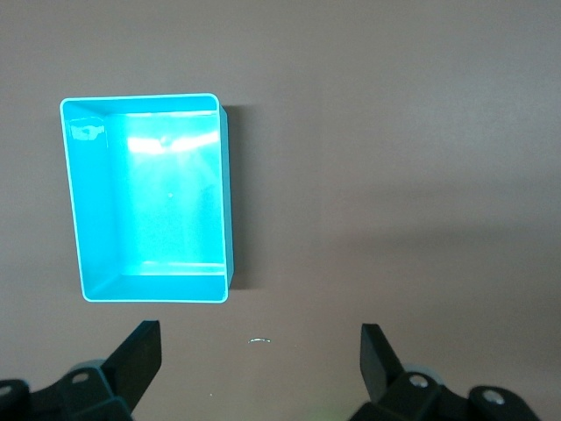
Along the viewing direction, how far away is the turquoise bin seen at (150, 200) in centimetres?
61.9 cm
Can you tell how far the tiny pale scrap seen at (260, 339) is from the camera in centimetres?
65.5 cm
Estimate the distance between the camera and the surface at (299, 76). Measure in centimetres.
57.2 cm
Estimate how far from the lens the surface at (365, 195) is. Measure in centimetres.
60.1 cm
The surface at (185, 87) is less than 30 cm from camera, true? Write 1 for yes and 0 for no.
0
